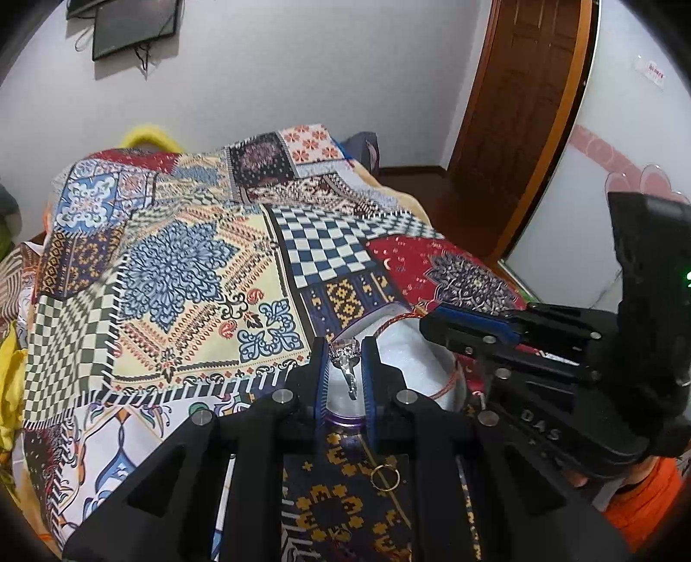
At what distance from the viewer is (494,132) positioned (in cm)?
142.6

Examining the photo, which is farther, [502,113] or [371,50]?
[502,113]

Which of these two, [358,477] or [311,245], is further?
[311,245]

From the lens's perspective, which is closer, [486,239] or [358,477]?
[358,477]

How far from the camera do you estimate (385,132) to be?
153.3cm

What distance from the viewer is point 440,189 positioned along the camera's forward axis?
1.86 meters

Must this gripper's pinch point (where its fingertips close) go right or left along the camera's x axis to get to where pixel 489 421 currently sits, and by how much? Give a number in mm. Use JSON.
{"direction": "right", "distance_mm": 43}

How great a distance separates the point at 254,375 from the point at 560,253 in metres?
1.18

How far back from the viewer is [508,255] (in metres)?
1.11

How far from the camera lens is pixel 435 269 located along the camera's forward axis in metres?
0.27

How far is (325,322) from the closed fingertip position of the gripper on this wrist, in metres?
0.09

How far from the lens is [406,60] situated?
45.96 inches

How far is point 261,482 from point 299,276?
0.21 meters

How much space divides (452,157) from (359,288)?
206.0 centimetres

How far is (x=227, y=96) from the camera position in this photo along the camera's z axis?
93.2cm

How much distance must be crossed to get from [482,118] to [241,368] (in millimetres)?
2065

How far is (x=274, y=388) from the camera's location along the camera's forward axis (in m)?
0.18

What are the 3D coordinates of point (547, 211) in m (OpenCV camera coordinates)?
(0.845, -0.281, 0.853)

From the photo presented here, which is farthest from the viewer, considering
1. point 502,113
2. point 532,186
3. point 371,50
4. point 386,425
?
point 502,113

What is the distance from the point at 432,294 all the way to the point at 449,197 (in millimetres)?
1808

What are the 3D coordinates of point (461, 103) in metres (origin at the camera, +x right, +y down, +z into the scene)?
(0.875, -1.327, 1.554)

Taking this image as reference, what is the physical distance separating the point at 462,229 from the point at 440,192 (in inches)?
17.23

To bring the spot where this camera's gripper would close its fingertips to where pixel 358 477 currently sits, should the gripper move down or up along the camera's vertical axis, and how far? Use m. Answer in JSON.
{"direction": "down", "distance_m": 0.091}

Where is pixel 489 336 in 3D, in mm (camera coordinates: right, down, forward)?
(74, 29, 120)

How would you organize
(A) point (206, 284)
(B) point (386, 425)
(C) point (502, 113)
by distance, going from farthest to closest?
(C) point (502, 113) > (A) point (206, 284) > (B) point (386, 425)

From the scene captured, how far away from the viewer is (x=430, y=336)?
0.15 m

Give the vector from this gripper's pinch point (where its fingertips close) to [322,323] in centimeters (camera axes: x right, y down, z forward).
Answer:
(-1.9, 0.2, 8.8)
